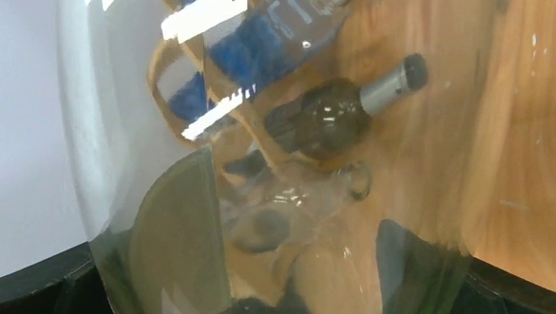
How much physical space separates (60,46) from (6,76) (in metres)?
0.081

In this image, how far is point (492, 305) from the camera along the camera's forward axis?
2.90 inches

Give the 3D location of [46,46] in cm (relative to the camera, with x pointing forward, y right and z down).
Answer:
(57.5, -32.2, -15.4)

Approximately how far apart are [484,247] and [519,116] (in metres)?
0.114

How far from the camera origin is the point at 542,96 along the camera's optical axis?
0.318 meters

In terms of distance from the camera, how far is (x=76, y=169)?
601mm

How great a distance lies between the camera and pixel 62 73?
585 mm

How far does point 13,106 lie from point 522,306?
0.638 meters

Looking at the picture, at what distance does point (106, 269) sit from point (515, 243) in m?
0.333

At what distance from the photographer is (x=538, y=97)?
32.1 cm

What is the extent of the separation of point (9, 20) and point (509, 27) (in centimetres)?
59.0

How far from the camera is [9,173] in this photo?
0.558 m

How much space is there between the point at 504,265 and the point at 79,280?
34.5 cm

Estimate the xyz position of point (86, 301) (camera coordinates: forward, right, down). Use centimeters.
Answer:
(8.7, -4.1, 3.1)

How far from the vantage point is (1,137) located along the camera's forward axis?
0.551 meters

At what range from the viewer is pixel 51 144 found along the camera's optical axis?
58.7 cm

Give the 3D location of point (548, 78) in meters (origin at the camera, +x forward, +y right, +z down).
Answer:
(0.315, 0.209, -0.061)

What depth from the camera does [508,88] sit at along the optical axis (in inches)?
13.28
